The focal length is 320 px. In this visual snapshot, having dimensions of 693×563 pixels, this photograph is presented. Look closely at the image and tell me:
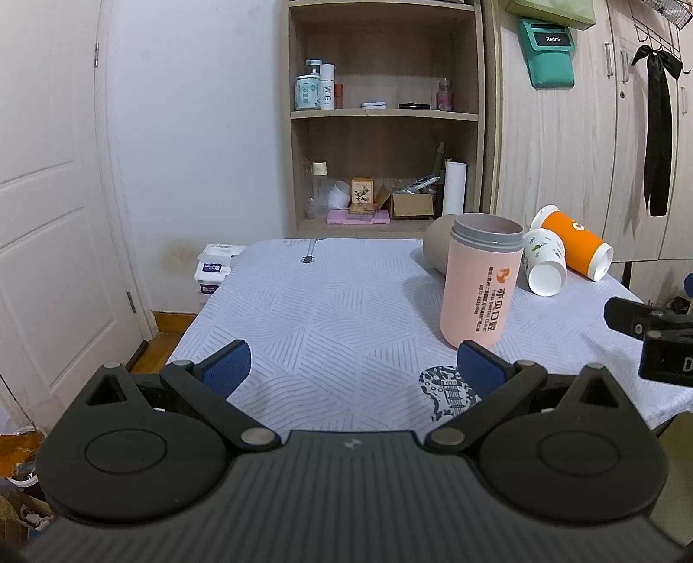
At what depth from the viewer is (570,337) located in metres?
0.276

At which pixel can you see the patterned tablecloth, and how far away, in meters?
[329, 303], 0.354 meters

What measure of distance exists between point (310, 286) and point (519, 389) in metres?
0.334

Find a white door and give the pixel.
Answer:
(52,195)

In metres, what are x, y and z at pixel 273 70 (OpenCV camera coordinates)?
(-0.264, -0.681, 0.937)

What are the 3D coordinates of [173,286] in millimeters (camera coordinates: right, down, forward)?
(-800, 83, 1308)

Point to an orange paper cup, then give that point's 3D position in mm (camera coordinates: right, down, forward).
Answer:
[576, 242], at (337, -39, 396)

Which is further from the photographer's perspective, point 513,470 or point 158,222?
point 158,222

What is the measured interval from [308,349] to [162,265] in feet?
4.158

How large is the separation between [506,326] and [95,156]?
1410mm

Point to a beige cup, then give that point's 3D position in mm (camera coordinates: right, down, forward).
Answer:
(437,247), at (107, -27, 388)

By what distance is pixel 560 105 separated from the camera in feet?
1.949

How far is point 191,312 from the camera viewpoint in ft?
4.482

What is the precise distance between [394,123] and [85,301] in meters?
1.307

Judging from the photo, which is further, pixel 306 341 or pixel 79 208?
pixel 79 208

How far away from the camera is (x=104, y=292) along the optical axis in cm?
105.1

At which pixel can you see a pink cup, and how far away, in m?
(478, 281), 0.235 m

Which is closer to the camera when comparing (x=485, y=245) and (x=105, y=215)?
(x=485, y=245)

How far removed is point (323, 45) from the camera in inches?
33.18

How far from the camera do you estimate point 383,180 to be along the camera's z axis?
1031 mm

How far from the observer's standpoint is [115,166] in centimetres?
103.3

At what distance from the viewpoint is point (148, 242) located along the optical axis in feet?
3.972
